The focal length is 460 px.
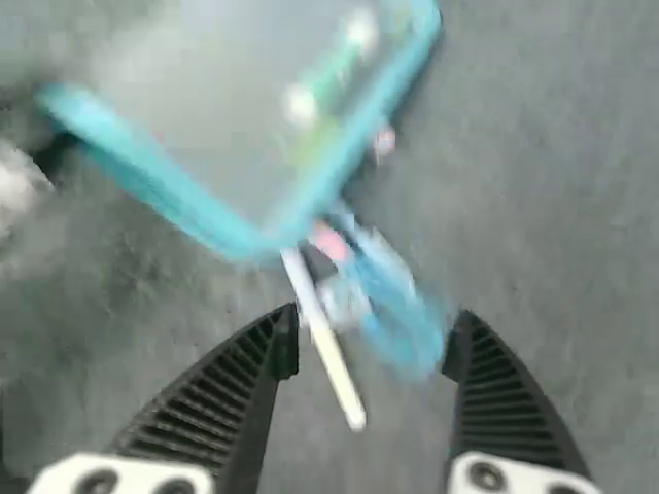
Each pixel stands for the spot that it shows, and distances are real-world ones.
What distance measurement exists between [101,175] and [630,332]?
0.358 metres

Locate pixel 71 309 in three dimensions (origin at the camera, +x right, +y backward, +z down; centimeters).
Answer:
(-16.5, -28.9, 3.8)

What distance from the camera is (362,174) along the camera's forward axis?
0.997ft

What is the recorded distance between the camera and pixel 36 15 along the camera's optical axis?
298 mm

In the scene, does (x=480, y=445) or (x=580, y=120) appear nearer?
(x=480, y=445)

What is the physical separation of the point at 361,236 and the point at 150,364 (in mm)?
154

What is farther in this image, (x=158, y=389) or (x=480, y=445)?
(x=158, y=389)

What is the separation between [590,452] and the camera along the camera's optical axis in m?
0.304

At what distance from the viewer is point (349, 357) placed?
0.975ft

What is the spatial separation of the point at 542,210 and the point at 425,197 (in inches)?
3.10

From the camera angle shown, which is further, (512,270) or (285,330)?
(512,270)

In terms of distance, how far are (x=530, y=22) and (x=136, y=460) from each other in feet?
1.157

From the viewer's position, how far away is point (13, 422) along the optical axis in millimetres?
285

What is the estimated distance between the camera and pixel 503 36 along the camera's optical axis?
320mm

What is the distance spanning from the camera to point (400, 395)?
0.977ft

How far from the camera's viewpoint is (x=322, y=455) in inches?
11.56

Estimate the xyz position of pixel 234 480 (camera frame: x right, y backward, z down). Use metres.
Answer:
(-0.018, -0.079, 0.040)

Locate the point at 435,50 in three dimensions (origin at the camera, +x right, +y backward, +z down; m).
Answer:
(0.065, -0.316, -0.133)

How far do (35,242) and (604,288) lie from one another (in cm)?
36.7

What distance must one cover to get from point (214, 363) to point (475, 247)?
23.5 centimetres

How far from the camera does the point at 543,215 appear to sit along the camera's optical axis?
0.310 meters

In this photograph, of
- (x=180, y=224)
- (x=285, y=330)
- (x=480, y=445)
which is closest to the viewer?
(x=480, y=445)

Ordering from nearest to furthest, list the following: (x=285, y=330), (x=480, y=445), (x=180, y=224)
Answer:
(x=480, y=445)
(x=285, y=330)
(x=180, y=224)
